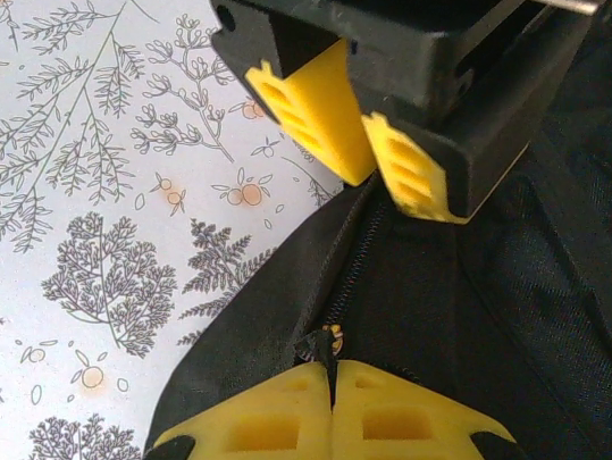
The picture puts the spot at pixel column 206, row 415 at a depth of 7.2 centimetres.
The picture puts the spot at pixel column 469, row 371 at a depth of 18.0 centimetres.
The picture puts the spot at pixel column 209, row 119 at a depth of 26.4 centimetres.
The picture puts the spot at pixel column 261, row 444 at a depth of 7.3 centimetres.
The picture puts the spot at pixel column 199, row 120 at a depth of 26.2 centimetres.
